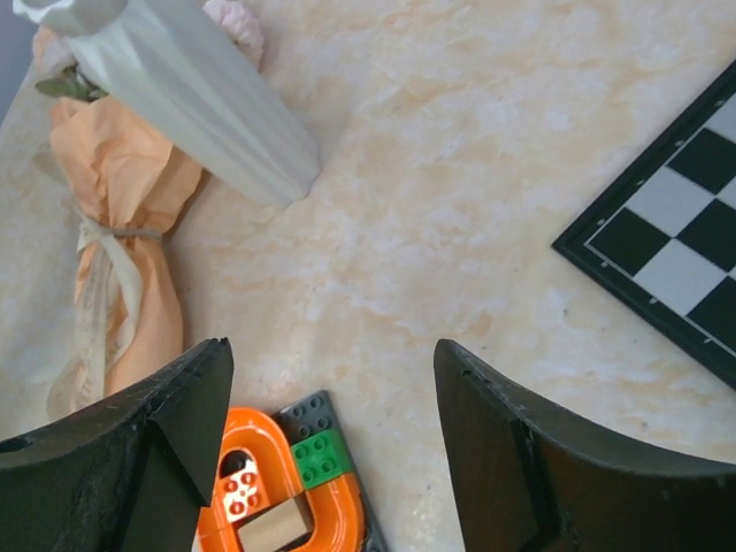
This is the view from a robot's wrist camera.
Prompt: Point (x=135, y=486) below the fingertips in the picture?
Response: yes

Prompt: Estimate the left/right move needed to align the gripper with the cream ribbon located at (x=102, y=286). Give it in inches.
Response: 8 inches left

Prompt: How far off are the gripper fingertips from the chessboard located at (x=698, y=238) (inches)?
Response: 11 inches

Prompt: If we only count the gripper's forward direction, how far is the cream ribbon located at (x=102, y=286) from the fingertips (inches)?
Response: 7 inches

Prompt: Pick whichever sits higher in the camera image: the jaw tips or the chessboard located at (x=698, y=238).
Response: the chessboard located at (x=698, y=238)

